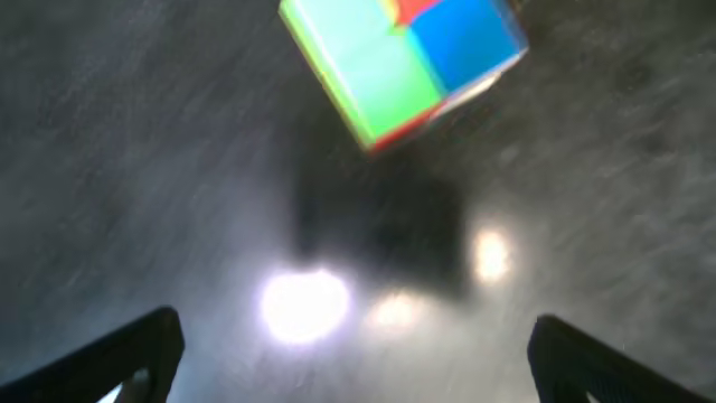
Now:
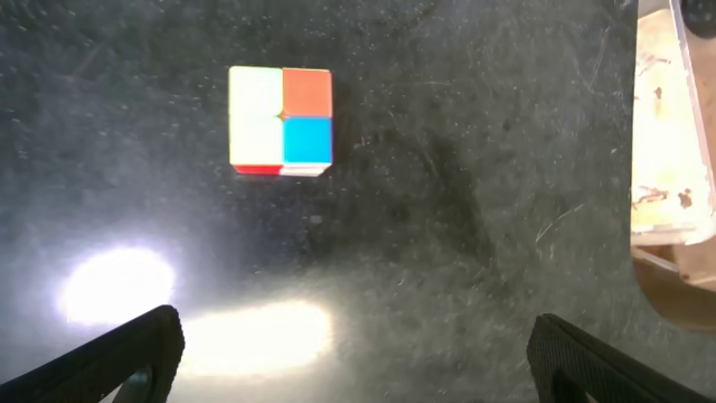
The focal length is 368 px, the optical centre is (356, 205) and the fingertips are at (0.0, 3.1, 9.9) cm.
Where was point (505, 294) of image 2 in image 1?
out of view
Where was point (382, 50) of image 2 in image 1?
out of view
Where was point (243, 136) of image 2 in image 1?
[359, 86]
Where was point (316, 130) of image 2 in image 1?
[474, 11]
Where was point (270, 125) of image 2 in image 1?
[390, 47]
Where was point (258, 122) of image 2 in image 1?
[370, 53]
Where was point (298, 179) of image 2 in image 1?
[458, 113]
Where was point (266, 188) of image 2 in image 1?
[418, 150]
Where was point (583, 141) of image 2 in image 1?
out of view
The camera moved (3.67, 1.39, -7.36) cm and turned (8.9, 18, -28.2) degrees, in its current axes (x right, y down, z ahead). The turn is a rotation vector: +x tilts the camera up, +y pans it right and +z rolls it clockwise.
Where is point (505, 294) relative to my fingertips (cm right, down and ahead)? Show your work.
Match in image 1: out of view, so can't triangulate
Depth ≈ 26.1 cm
Right of the camera ≈ 10.7 cm
Down from the camera ≈ 6.4 cm
From the fingertips = (right, down, depth) - fingertips = (10.7, 6.4, 26.1) - (0.0, 3.1, 9.9) = (10.7, 3.3, 16.2) cm
Would closing now pinch that exact spot? no
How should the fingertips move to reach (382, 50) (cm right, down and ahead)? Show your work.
Match in image 1: out of view, so can't triangulate
Depth ≈ 25.2 cm
Right of the camera = (x - centre x) × depth / focal length = (382 - 356) × 25.2 / 368 = 1.8 cm
Down from the camera = (y - centre y) × depth / focal length = (50 - 205) × 25.2 / 368 = -10.6 cm
From the fingertips = (right, down, depth) - fingertips = (1.8, -10.6, 25.2) - (0.0, 3.1, 9.9) = (1.8, -13.7, 15.3) cm
Would closing now pinch that exact spot? no
